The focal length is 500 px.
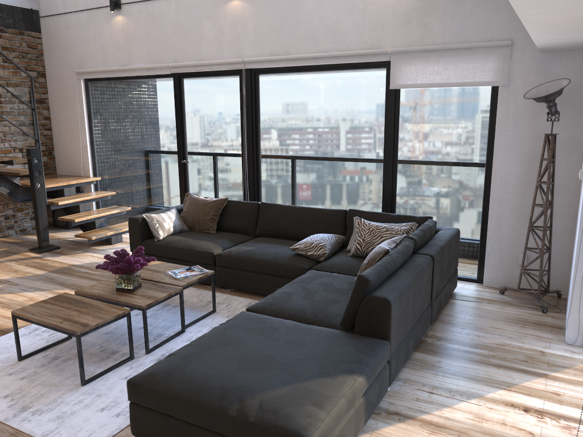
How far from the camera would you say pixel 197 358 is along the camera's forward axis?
2.55m

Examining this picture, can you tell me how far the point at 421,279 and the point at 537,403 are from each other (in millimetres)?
971

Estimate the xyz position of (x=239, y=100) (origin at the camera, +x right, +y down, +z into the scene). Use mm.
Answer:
(-575, -1405, 5635)

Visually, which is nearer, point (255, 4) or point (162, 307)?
point (162, 307)

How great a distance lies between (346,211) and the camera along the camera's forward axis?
4736mm

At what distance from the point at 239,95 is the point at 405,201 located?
86.6 inches

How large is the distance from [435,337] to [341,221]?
1.49m

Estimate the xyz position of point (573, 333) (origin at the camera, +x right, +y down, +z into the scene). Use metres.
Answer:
(1.94, 0.74, 3.49)

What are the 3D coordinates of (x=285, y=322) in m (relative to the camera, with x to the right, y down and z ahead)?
(-0.04, 0.58, 3.04)

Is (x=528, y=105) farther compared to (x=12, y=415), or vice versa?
(x=528, y=105)

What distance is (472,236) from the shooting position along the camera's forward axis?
4.73 meters

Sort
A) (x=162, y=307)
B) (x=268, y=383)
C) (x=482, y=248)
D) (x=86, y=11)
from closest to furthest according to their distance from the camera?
(x=268, y=383), (x=162, y=307), (x=482, y=248), (x=86, y=11)

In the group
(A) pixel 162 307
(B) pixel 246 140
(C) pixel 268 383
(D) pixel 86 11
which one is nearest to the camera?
(C) pixel 268 383

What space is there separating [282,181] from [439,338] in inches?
104

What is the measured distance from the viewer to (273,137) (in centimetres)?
554

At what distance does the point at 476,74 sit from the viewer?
435 cm

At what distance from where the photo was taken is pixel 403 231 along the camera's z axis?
13.6ft

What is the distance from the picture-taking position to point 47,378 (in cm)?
310

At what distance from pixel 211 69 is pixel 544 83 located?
3.40m

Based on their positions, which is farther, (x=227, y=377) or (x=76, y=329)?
(x=76, y=329)

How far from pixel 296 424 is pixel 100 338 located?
6.95ft

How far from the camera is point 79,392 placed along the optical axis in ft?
9.64

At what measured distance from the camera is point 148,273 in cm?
399
